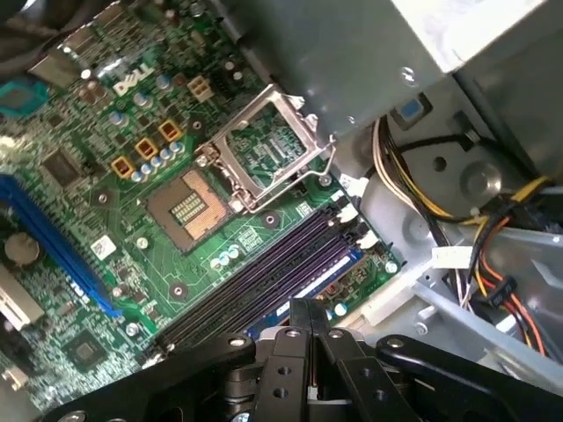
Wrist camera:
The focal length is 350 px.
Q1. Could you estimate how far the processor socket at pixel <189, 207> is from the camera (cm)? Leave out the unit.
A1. 22.1

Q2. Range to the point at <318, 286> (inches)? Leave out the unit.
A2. 8.3

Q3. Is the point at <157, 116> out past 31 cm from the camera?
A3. No.

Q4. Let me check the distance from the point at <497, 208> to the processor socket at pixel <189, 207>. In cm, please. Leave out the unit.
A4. 17.8

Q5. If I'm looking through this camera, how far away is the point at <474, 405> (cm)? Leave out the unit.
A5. 8.5

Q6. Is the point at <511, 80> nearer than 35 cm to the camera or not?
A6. Yes.

